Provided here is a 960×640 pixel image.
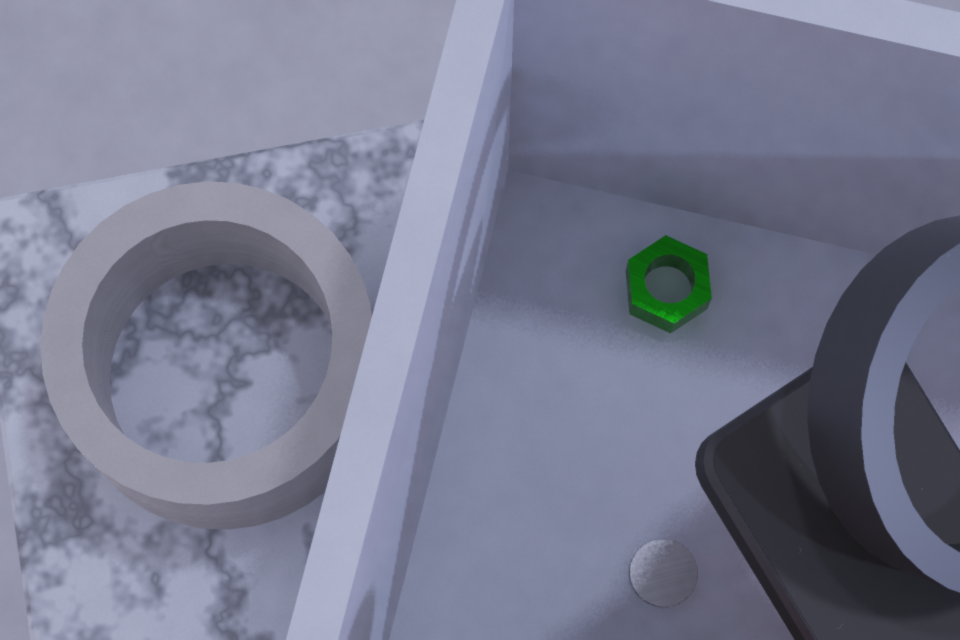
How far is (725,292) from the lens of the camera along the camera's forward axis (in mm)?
676

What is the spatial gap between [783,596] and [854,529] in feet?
0.080

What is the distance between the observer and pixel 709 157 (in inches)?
24.81

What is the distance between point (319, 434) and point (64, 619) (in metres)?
0.108

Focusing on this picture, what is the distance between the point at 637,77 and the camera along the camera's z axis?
583 millimetres

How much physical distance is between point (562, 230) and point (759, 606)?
5.44 inches

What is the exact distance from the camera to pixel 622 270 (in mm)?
678

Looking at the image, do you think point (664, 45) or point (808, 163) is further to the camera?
point (808, 163)

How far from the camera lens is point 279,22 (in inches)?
62.26

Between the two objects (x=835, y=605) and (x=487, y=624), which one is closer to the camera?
(x=835, y=605)

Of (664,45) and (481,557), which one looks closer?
(664,45)

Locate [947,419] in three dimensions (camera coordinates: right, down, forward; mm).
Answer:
(151, 32, 665)

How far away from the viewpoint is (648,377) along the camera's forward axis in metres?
0.669

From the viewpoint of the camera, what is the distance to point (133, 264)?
64.7 centimetres

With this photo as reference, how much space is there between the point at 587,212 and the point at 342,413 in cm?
11.8

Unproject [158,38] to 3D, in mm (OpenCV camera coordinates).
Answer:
(-246, -215, 1578)

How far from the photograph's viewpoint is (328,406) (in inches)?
24.44
